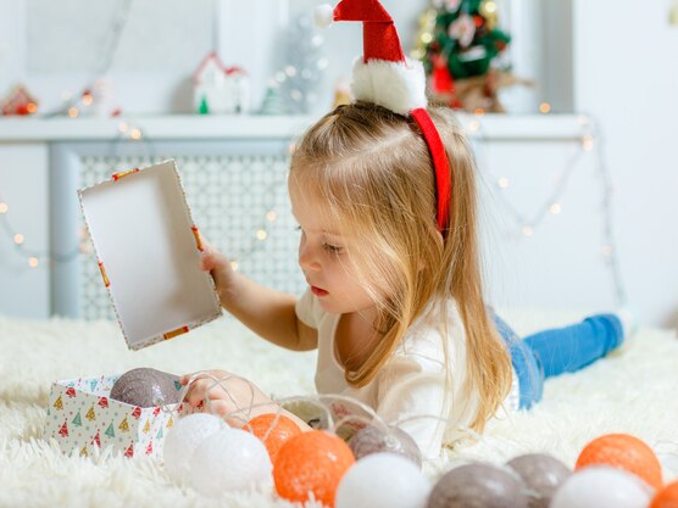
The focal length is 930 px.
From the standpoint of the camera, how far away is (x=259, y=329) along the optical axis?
4.35 ft

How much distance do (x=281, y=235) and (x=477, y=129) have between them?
1.77ft

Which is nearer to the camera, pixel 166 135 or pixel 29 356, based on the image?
pixel 29 356

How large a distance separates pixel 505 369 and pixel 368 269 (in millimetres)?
219

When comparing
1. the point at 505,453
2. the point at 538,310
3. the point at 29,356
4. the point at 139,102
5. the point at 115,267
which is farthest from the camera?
the point at 139,102

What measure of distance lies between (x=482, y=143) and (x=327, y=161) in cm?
125

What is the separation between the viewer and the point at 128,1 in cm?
233

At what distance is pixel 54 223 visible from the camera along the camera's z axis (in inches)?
87.3

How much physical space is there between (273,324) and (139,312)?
0.78ft

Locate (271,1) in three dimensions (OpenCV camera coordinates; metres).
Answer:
(-0.17, -0.65, 2.37)

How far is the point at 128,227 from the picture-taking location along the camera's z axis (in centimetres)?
114

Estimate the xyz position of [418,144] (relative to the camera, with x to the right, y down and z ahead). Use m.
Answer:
(0.09, -0.13, 1.08)

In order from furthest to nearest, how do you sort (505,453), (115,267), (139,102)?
(139,102) > (115,267) > (505,453)

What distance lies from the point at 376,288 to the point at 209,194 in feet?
4.12

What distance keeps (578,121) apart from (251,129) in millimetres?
796

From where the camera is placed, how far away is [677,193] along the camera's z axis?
2.31 m

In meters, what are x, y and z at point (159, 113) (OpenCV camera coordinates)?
(-0.46, -0.36, 2.36)

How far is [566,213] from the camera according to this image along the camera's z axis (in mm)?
2292

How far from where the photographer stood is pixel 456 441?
1110 millimetres

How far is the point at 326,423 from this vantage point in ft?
3.57

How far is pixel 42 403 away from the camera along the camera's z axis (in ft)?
3.79

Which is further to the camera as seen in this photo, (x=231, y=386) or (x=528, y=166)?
(x=528, y=166)

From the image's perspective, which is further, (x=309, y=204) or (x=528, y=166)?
(x=528, y=166)
